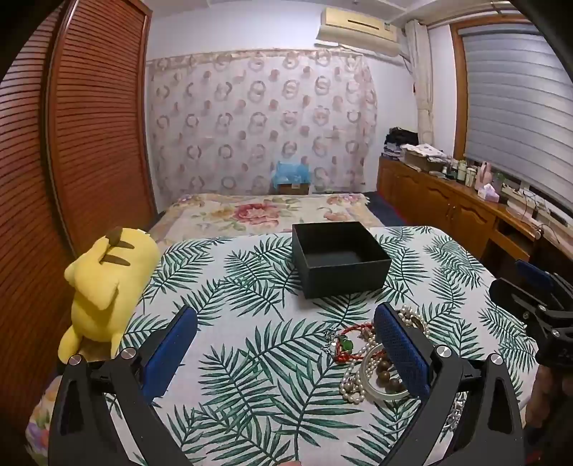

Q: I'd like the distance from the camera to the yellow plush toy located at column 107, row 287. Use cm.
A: 38.9
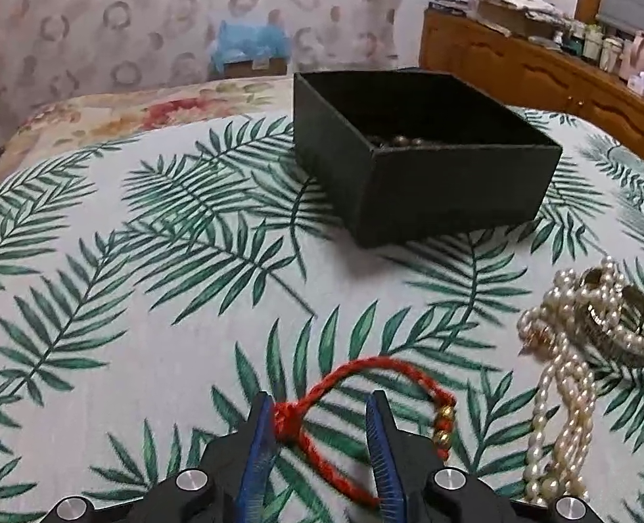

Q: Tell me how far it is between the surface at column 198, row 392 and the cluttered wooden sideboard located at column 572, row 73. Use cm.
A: 167.1
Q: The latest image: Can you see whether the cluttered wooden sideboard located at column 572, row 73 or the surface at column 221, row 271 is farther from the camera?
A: cluttered wooden sideboard located at column 572, row 73
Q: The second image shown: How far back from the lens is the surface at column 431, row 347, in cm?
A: 16.3
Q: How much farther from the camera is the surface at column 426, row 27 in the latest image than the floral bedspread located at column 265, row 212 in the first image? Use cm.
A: 71.5
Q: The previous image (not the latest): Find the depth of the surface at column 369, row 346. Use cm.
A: 22.9
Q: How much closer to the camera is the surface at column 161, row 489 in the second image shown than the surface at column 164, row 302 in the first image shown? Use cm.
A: 22.1
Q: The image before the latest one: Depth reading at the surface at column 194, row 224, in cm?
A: 108.9
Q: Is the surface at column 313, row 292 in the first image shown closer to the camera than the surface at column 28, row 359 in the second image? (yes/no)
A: no
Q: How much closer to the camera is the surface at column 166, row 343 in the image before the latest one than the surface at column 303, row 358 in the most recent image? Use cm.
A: 8.2
